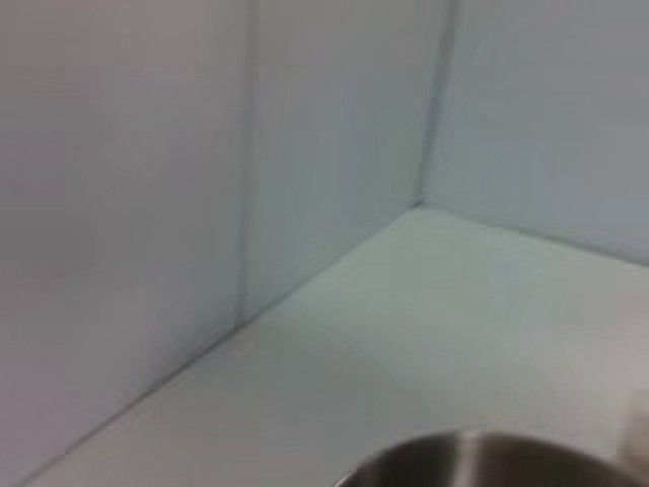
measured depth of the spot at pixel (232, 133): 0.459 m
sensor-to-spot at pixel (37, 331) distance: 0.382 m
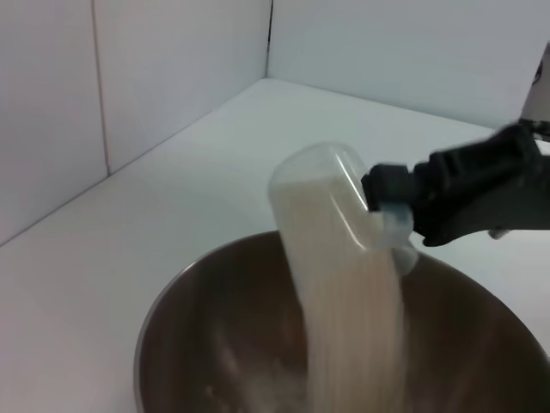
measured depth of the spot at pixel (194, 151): 0.634 m
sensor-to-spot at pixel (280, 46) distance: 0.831 m
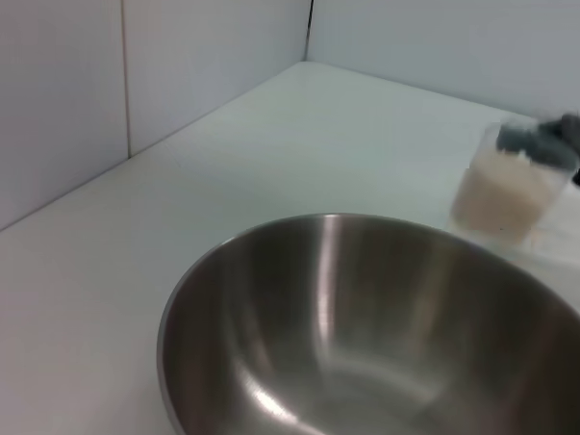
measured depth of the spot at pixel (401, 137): 0.678 m
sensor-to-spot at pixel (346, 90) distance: 0.779 m
